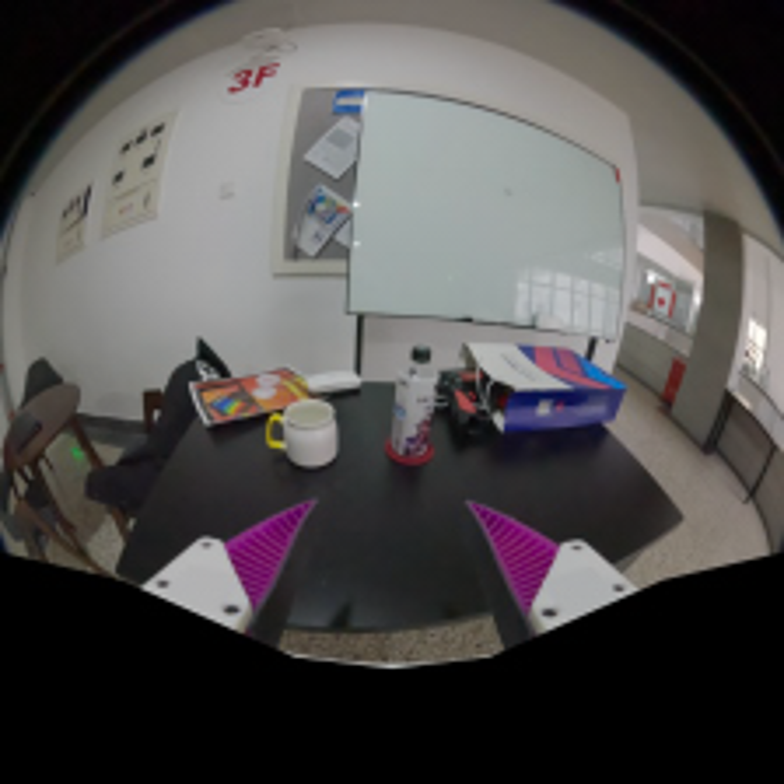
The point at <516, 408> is 5.6 cm above the tabletop.
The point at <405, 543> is 0.0 cm above the tabletop.
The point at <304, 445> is 5.1 cm above the tabletop.
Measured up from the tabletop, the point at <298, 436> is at 6.6 cm.
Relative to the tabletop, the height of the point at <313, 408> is 7.6 cm.
